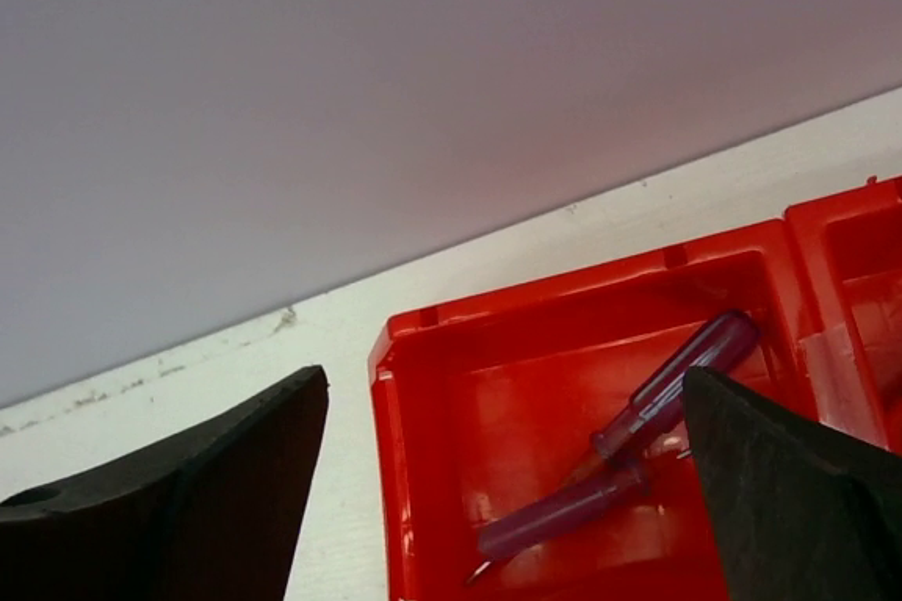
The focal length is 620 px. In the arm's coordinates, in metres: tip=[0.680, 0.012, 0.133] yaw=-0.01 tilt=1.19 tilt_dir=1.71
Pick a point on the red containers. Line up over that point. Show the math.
Red containers: pixel (386, 440)
Where the gripper would land: (603, 427)
Error right in the image: about -0.084 m
Error up in the image: about -0.004 m
Image right, in the arm's axes = (cos(yaw), sin(yaw)) = (cos(-0.01), sin(-0.01)) = (1.000, -0.010)
Image up, in the arm's axes = (-sin(yaw), cos(yaw)) = (0.010, 1.000)
Move = error right * image right + error up * image up = -0.084 * (1.000, -0.010) + (-0.004) * (0.010, 1.000) = (-0.084, -0.003) m
New position = tip + move = (0.680, 0.012) + (-0.084, -0.003) = (0.596, 0.009) m
Distance to move = sqrt((-0.084)^2 + (-0.003)^2) = 0.084 m
Lined up before the move (within 0.02 m)? 0.084 >= 0.02, so no
